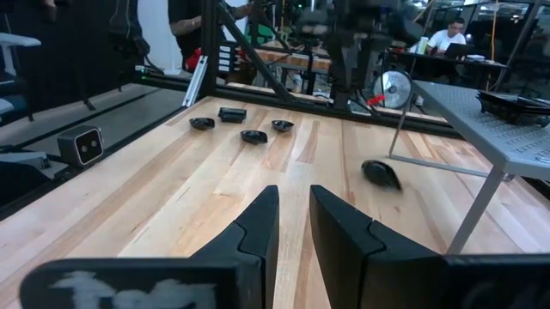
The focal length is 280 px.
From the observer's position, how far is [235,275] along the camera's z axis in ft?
0.113

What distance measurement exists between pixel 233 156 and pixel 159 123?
0.667 feet

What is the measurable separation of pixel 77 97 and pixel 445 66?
13.975 feet

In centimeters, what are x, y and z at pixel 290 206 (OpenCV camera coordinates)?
(2.2, 7.0, 38.0)

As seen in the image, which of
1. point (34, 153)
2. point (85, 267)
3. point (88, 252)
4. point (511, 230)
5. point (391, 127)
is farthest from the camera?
point (34, 153)

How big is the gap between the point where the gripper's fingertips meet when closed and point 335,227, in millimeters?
34

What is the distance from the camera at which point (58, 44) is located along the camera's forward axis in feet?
8.728

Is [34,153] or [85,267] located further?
[34,153]

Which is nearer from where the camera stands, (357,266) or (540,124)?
(357,266)

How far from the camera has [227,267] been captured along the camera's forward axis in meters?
0.034

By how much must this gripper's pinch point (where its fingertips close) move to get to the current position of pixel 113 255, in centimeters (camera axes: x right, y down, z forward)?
(-16.9, 8.1, 16.5)

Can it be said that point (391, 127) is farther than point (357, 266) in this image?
Yes

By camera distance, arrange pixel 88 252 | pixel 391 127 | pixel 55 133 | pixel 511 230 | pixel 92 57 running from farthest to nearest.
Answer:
pixel 92 57 > pixel 55 133 > pixel 391 127 > pixel 511 230 > pixel 88 252

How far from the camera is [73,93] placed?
2943 millimetres

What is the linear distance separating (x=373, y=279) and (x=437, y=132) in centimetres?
76.9

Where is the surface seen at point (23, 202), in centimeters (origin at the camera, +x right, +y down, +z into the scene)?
(-29.3, 5.5, 32.5)

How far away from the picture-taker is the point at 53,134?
93.04 inches

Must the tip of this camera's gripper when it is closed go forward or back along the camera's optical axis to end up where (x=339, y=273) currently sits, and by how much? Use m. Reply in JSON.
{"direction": "back", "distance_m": 0.034}

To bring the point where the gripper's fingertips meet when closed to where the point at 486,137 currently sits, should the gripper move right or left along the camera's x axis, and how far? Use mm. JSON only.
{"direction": "right", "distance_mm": 177}

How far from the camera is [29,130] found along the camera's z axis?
7.799 feet

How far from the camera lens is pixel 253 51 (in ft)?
2.335

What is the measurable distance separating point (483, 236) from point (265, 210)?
412 mm

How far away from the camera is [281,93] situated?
0.771 m

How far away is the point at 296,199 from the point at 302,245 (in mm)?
87

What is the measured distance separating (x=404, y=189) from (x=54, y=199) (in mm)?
492

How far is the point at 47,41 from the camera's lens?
256.4cm

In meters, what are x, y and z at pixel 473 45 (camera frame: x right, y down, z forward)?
(2.293, -1.254, 3.182)
